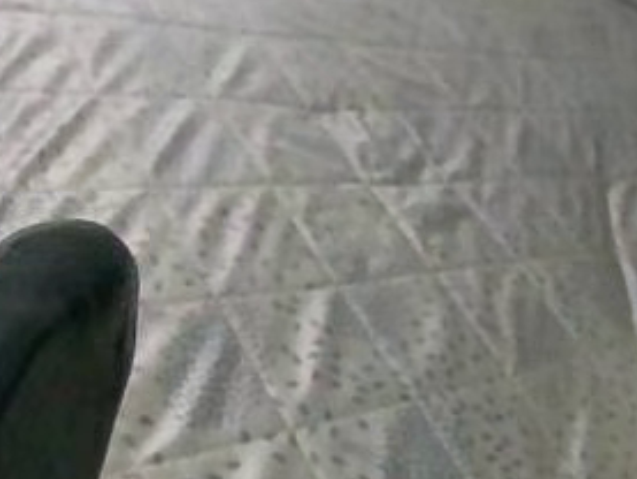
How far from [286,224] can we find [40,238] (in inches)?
23.14

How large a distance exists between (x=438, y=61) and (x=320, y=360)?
46.3cm

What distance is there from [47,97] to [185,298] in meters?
0.190

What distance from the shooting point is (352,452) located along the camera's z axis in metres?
0.564

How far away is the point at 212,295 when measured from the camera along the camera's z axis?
1.979 ft

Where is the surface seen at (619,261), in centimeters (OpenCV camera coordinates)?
(28.1, 2.1, 84.9)

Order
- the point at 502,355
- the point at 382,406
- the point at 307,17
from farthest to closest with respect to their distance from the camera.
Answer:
the point at 307,17 > the point at 502,355 > the point at 382,406

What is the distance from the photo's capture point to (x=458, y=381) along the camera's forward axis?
0.647 m

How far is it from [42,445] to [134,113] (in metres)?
0.636

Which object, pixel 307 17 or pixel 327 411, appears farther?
pixel 307 17

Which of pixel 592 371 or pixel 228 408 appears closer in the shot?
pixel 228 408

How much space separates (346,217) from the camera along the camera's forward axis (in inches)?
28.18

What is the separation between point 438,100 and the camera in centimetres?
90.5

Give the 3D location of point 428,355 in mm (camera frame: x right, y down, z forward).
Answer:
(78, 82, 651)

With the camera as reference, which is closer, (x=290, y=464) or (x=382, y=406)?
(x=290, y=464)

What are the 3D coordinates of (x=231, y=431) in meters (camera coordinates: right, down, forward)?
(-0.049, 0.110, 0.537)

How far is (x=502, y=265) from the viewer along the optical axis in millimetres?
762

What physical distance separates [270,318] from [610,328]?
321mm

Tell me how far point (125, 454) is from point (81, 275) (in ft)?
1.421

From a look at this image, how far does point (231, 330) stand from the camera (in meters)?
0.590

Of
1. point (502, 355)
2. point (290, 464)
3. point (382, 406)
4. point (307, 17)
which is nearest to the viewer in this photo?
point (290, 464)

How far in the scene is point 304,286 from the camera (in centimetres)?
64.5

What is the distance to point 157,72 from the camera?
0.742 meters
